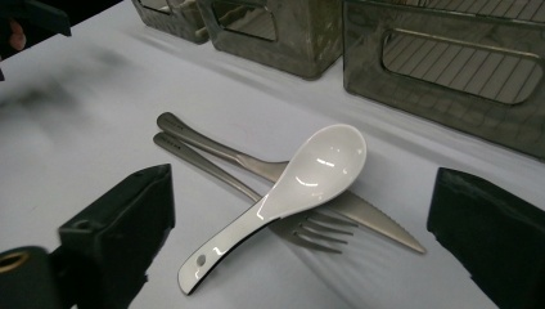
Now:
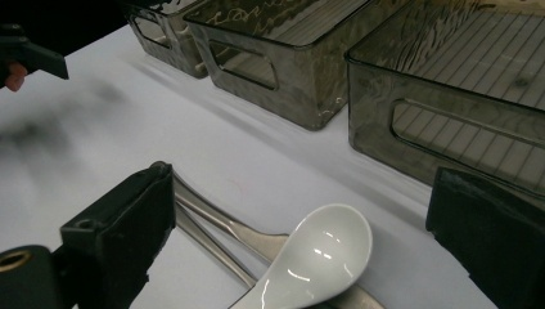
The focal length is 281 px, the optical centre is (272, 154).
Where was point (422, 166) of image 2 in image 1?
[409, 98]
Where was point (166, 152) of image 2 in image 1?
[173, 105]
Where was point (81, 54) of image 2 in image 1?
[80, 28]
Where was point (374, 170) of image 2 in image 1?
[367, 108]
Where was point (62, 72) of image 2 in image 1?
[65, 30]
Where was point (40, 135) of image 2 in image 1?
[46, 98]
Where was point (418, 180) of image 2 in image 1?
[409, 114]
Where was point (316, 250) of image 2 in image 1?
[319, 161]
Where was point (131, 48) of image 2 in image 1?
[130, 21]
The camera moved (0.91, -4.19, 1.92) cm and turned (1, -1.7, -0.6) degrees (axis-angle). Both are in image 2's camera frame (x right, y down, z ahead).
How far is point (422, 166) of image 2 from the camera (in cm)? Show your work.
Match in image 1: (409, 98)
Lens distortion: small
Without the rotation = (409, 98) rotated by (-1, 1.7, 0.6) degrees = (420, 104)
Shift in y = 104 - 166 = -62 px
Pixels from centre = 104 - 154 = -50 px
Depth = (focal length * move down - pixels from centre * move ahead) / shift = (281 * (-4.19) - (-50) * 1.92) / (-62) = (-1177.39 - (-96)) / (-62) = -1081.39 / (-62) = 17.4 cm
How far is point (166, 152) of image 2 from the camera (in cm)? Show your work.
Match in image 1: (173, 105)
Lens distortion: small
Without the rotation = (173, 105) rotated by (-1, 1.7, 0.6) degrees = (183, 110)
Shift in y = 110 - 152 = -42 px
Pixels from centre = 110 - 154 = -44 px
Depth = (focal length * move down - pixels from centre * move ahead) / shift = (281 * (-4.19) - (-44) * 1.92) / (-42) = (-1177.39 - (-84.48)) / (-42) = -1092.91 / (-42) = 26.0 cm
